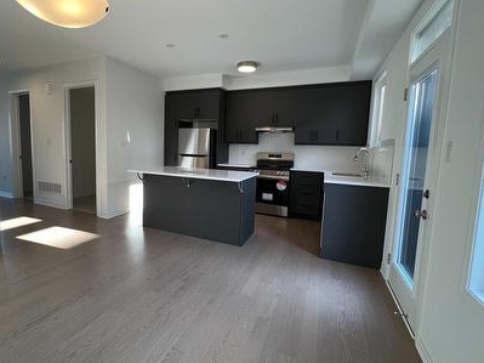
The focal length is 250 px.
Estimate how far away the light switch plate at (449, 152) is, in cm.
141.2
